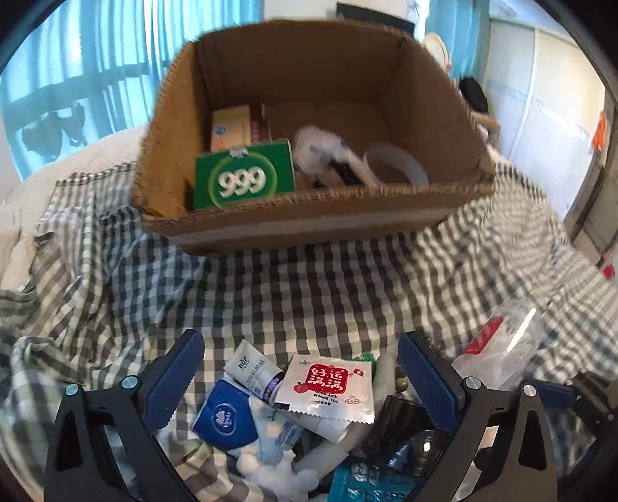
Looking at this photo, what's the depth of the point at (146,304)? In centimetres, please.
Maybe 20.6 cm.
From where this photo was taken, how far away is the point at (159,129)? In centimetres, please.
Around 14.1 cm.
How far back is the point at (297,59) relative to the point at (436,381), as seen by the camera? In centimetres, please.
14.6 cm behind.
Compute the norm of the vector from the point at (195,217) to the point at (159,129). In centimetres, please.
I'd say 9.1 cm.
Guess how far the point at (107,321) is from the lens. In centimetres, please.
Its depth is about 18.2 cm.
